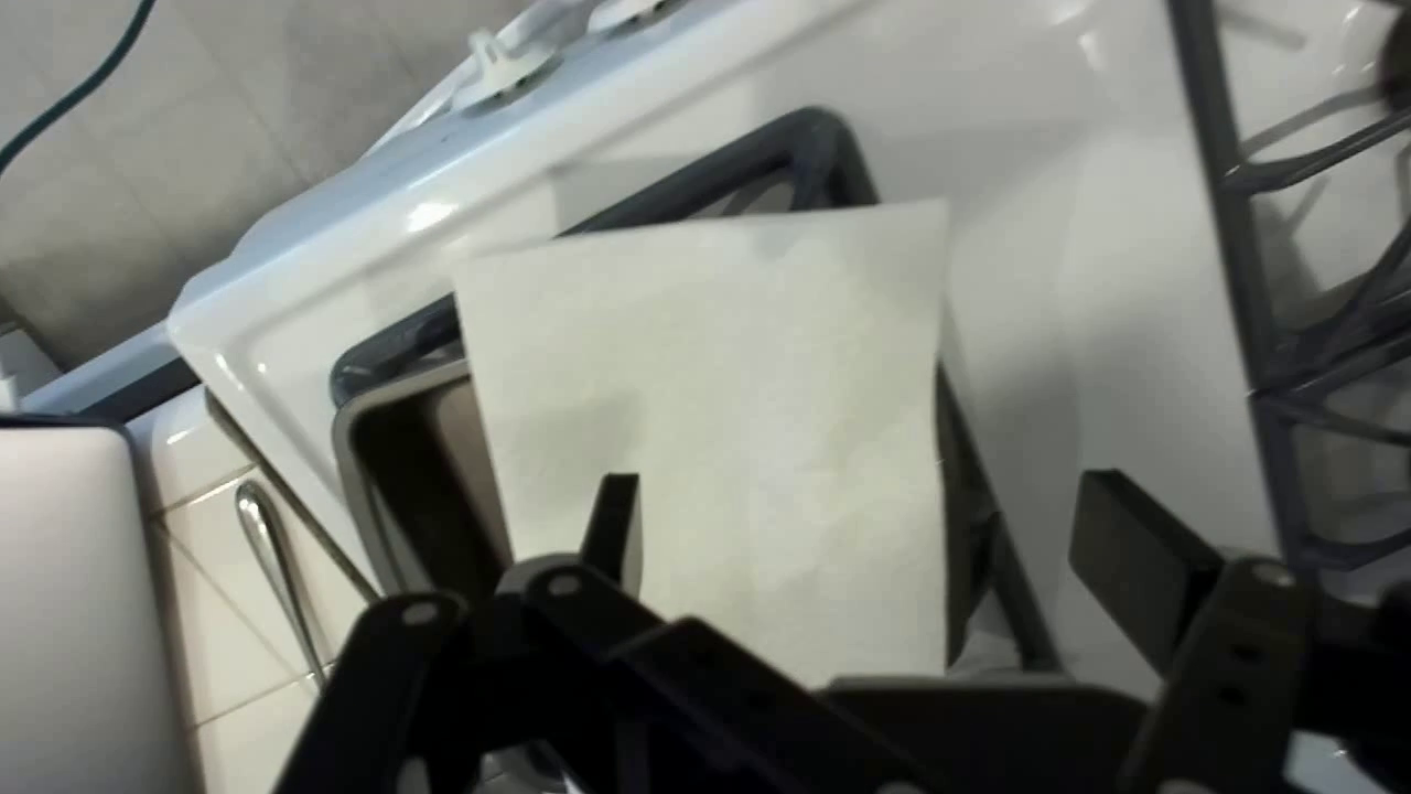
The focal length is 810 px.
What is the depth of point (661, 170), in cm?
36.1
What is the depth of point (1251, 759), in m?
0.074
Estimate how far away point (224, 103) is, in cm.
120.6
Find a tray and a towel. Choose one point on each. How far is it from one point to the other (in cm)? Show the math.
Tray: at (440, 486), depth ≈ 34.9 cm
Towel: at (726, 407), depth ≈ 31.8 cm
Difference across the image ≈ 12.8 cm
Depth difference = 34.9 - 31.8 = 3.1 cm
Distance = √(difference across the image² + depth difference²) = √(12.8² + 3.1²) = 13.2 cm
